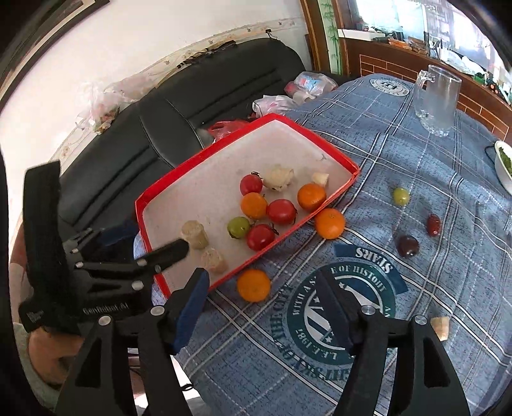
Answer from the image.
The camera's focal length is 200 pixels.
> In comparison with the red tray @ (201, 189), is the orange @ (329, 221) positioned left or right in the photo?
right
> Is the red tomato @ (281, 211) thinner than 2 centimeters across?
no
> Relative to the red tray @ (201, 189), which way is the red tomato @ (281, 211) in the photo: right or left?
right
